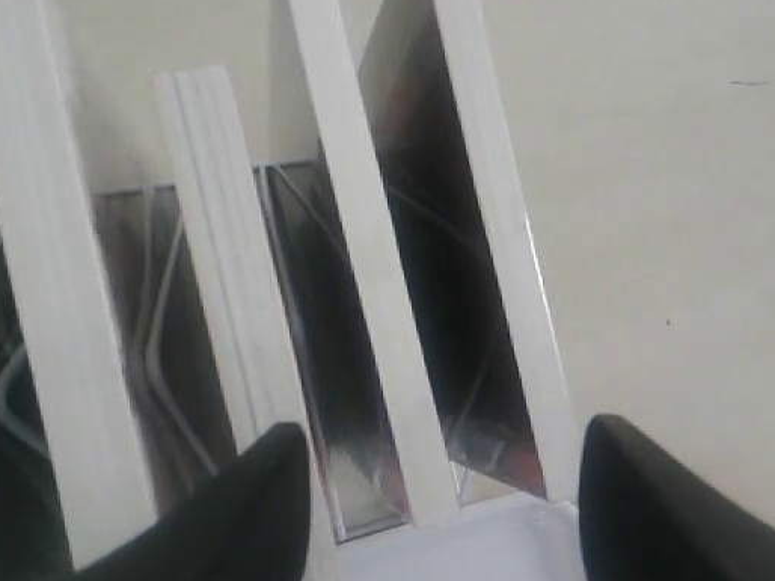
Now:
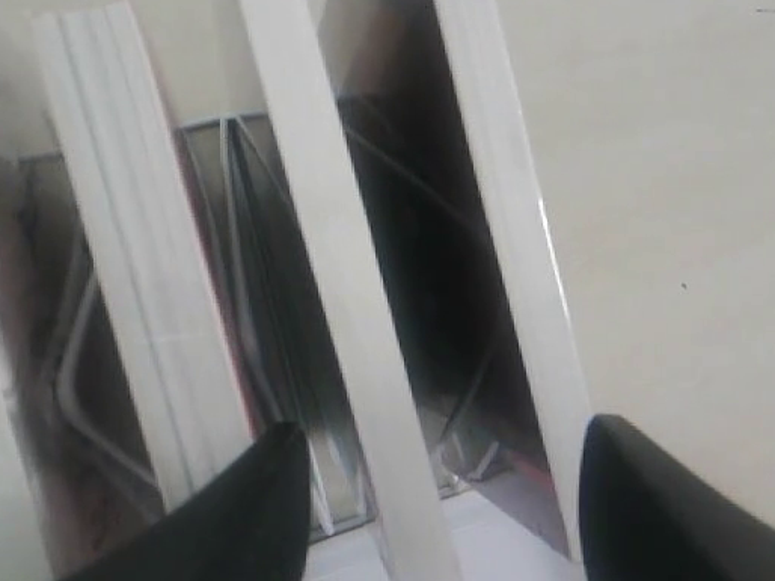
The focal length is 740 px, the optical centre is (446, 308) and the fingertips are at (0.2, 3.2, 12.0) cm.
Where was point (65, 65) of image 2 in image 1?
[177, 111]
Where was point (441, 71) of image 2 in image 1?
[452, 125]
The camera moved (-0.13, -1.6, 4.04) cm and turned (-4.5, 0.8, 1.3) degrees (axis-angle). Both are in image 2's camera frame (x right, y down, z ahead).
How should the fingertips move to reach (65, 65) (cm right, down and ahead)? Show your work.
In image 1: (177, 111)
Lens distortion: small
Without the rotation = (177, 111) rotated by (4.5, -0.8, -1.3) degrees = (153, 53)
Shift in x = 153 - 65 = 88 px
Pixels from centre = 153 - 446 = -293 px
Depth = (focal length * move right - pixels from centre * move ahead) / shift = (740 * (-0.13) - (-293) * 4.04) / 88 = (-96.2 - (-1183.72)) / 88 = 1087.52 / 88 = 12.4 cm
Right of the camera = (x - centre x) * depth / focal length = (65 - 446) * 12.4 / 740 = -6.4 cm
Down from the camera = (y - centre y) * depth / focal length = (65 - 308) * 12.4 / 740 = -4.1 cm
From the fingertips = (right, down, depth) - fingertips = (-6.4, -4.1, 12.4) - (0.2, 3.2, 12.0) = (-6.6, -7.3, 0.4) cm
Between the fingers? no
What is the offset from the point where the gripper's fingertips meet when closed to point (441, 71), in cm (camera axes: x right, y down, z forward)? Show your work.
In image 1: (452, 125)
Lens distortion: small
Without the rotation = (452, 125) rotated by (4.5, -0.8, -1.3) degrees = (437, 62)
Shift in y = 62 - 71 = -9 px, too small to triangulate
Depth ≈ 14.4 cm
Right of the camera = (x - centre x) * depth / focal length = (441 - 446) * 14.4 / 740 = -0.1 cm
Down from the camera = (y - centre y) * depth / focal length = (71 - 308) * 14.4 / 740 = -4.6 cm
From the fingertips = (right, down, depth) - fingertips = (-0.1, -4.6, 14.4) - (0.2, 3.2, 12.0) = (-0.3, -7.8, 2.4) cm
Between the fingers? no
